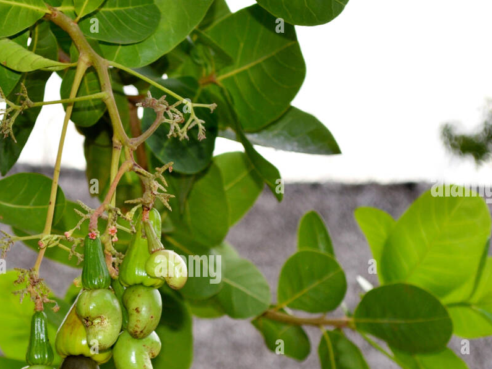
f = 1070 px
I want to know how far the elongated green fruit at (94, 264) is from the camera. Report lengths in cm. 60.9
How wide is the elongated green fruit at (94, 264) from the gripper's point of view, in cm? 1.4
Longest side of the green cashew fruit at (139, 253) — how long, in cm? 4.6
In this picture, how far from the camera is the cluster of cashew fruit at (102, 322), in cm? 60.0
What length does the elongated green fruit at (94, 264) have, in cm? 3.3
